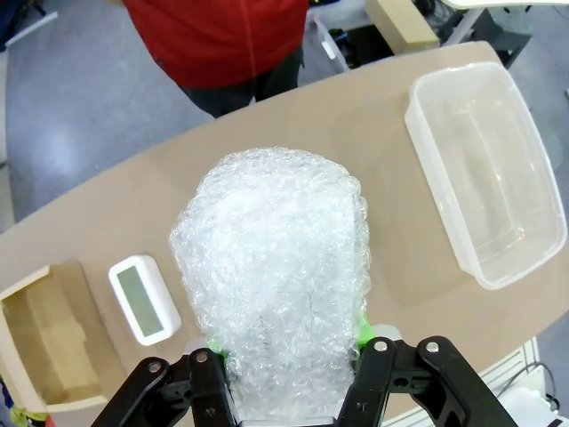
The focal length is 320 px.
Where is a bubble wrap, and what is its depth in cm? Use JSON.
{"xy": [269, 239], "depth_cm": 9.6}
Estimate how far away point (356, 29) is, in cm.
135.0
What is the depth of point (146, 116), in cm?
146.5
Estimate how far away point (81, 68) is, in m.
1.504
